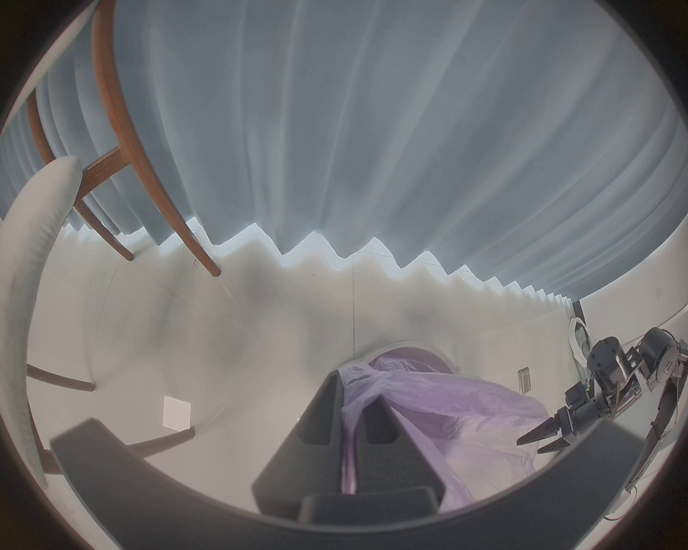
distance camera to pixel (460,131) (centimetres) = 27.4
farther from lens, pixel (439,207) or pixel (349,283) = pixel (349,283)
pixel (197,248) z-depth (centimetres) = 34.4
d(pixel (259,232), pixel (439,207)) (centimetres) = 52.6
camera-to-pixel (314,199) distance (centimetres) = 44.0
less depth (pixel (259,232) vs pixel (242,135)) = pixel (242,135)
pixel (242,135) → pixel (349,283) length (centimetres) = 46.7
